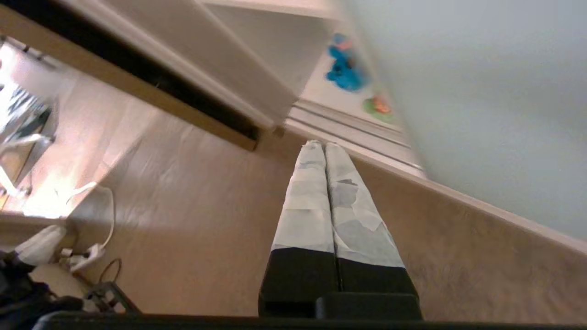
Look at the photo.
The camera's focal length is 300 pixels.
Pixel [115, 181] nearer to the lens than pixel [251, 43]?
Answer:
no
Give an estimate of the distance between pixel [166, 236] and pixel [94, 240]. Use centimeters. Leave out the unit.
Answer:
58
Camera distance of pixel [156, 206], in centimeters? Leave out the unit.
Answer:
133
Looking at this photo, what's the depth of pixel [97, 120], in centimeters? Leave out the unit.
Answer:
185
